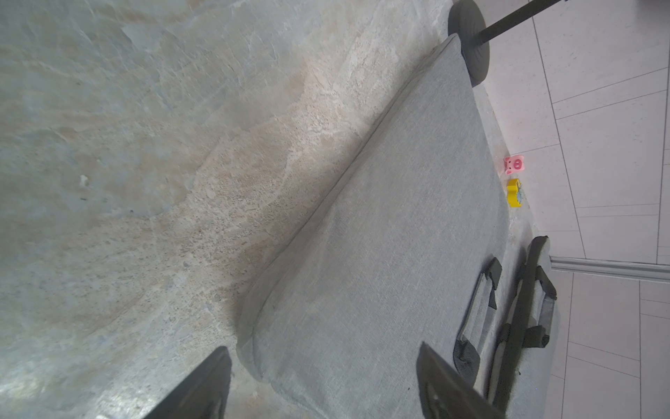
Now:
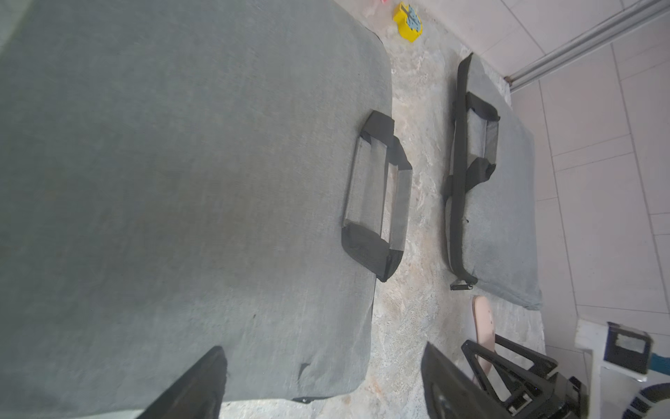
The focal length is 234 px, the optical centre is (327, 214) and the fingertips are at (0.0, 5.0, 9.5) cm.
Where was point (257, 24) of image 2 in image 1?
[467, 175]
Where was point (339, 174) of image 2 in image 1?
[469, 297]
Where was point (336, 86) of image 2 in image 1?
[484, 231]
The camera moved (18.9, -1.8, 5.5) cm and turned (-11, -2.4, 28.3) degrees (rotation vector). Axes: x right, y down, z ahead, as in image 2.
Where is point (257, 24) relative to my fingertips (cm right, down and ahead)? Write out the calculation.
Same point in image 1: (467, 175)
Lens distortion: small
Without the rotation = (467, 175) rotated by (11, 2.4, -28.3) degrees = (442, 54)
Disparity in x = 442 − 257 = 185 px
Pixels from centre = 442 − 327 = 115 px
Depth = (focal length × move right − pixels from centre × move ahead) ÷ disparity = (234 × 18.9 − 115 × 5.5) ÷ 185 = (4422.6 − 632.5) ÷ 185 = 3790.1 ÷ 185 = 20.5 cm
Right of the camera ≈ -6.2 cm
Down from the camera ≈ -15.6 cm
From the fingertips = (right, down, depth) − fingertips = (-6.2, -15.6, 20.5) − (0.0, 5.0, 9.5) = (-6.2, -20.6, 11.0) cm
Would the fingertips close on that exact spot? no
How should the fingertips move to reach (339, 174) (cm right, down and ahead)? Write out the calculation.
Same point in image 1: (469, 297)
Lens distortion: small
Without the rotation = (469, 297) rotated by (11, 2.4, -28.3) degrees = (492, 174)
Disparity in x = 492 − 339 = 153 px
Pixels from centre = 492 − 327 = 165 px
Depth = (focal length × move right − pixels from centre × move ahead) ÷ disparity = (234 × 18.9 − 165 × 5.5) ÷ 153 = (4422.6 − 907.5) ÷ 153 = 3515.1 ÷ 153 = 23.0 cm
Right of the camera ≈ 1.1 cm
Down from the camera ≈ -3.7 cm
From the fingertips = (right, down, depth) − fingertips = (1.1, -3.7, 23.0) − (0.0, 5.0, 9.5) = (1.1, -8.7, 13.5) cm
Would the fingertips close on that exact spot? no
